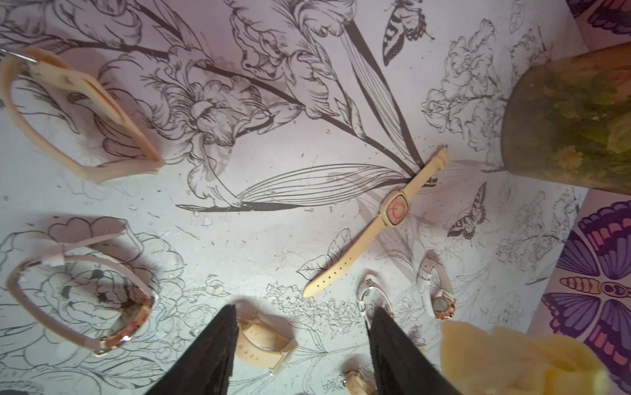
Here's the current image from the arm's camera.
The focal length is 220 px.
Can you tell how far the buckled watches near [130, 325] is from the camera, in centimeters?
around 13.9 centimeters
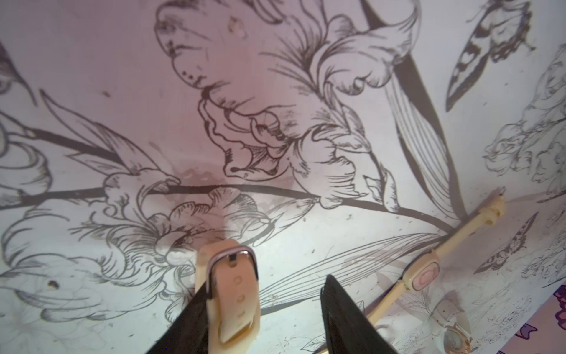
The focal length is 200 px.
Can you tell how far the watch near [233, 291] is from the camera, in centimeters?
around 8.2 centimeters
